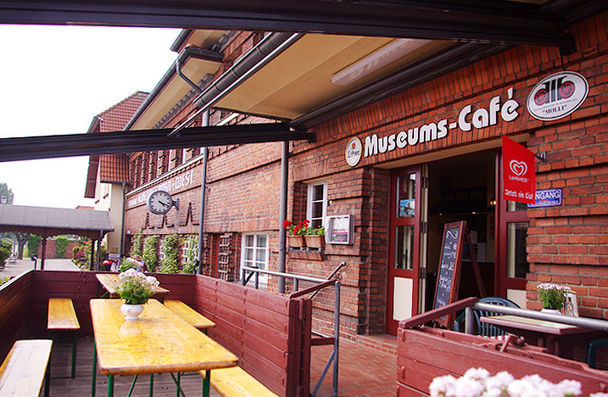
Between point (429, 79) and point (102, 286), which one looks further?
point (102, 286)

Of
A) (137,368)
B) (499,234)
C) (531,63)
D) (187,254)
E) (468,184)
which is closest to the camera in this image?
(137,368)

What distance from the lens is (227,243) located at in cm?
1198

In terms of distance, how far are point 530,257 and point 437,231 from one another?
19.5ft

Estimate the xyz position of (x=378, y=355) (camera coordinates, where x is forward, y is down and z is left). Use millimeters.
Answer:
(6421, 2044, -976)

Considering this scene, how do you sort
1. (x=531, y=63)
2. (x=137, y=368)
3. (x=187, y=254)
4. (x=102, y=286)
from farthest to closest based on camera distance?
(x=187, y=254) > (x=102, y=286) > (x=531, y=63) > (x=137, y=368)

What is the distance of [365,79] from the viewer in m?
6.63

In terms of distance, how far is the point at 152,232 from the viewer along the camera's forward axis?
63.3ft

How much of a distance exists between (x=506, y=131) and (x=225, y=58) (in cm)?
890

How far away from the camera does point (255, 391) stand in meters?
3.53

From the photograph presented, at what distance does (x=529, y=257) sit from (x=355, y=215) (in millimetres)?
2970

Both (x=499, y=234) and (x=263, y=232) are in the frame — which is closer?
(x=499, y=234)

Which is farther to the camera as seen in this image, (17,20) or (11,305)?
(11,305)

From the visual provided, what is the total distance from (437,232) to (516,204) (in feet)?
16.8

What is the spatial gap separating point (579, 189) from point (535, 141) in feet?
2.16

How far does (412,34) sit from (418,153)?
2.36 meters

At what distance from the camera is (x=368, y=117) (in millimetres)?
6981

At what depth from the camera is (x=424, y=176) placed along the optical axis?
6.85 m

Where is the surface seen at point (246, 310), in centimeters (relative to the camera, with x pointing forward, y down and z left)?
(551, 126, 64)

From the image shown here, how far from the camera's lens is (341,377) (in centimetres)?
538

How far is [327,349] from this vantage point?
22.6ft

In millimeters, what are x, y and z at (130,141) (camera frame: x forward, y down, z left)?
(7890, -914, 2776)

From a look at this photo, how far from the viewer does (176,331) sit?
3.90 m
